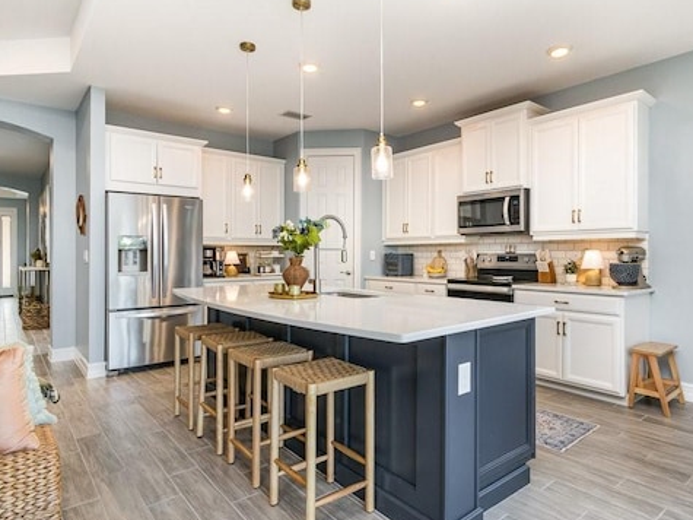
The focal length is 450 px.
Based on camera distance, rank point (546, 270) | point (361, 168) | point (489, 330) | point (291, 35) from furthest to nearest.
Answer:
point (361, 168) → point (546, 270) → point (291, 35) → point (489, 330)

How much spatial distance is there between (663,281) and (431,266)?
7.88 feet

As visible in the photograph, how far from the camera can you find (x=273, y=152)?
6342 mm

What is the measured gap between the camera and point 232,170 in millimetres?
5624

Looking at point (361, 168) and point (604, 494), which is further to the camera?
point (361, 168)

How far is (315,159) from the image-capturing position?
5681 mm

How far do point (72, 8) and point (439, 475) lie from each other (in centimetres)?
396

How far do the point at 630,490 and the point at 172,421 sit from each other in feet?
9.34

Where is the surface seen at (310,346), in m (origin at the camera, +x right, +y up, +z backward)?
(-0.21, -0.52, -2.63)

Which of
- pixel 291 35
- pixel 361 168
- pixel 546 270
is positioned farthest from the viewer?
pixel 361 168

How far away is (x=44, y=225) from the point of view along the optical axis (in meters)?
9.46

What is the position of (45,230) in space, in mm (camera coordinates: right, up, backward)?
(-5949, 585, -9074)

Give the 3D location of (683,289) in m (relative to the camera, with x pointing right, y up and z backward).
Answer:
(2.70, -0.24, -3.47)

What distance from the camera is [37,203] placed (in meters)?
11.0

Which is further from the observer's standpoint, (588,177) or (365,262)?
(365,262)

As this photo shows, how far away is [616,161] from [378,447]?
9.89ft

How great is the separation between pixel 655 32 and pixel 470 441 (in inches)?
127

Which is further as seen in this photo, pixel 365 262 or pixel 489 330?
pixel 365 262

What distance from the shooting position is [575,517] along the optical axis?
1953 millimetres

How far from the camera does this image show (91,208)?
431 cm

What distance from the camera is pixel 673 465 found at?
2398 mm

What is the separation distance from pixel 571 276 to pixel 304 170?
9.04ft

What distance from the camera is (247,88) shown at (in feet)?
14.2
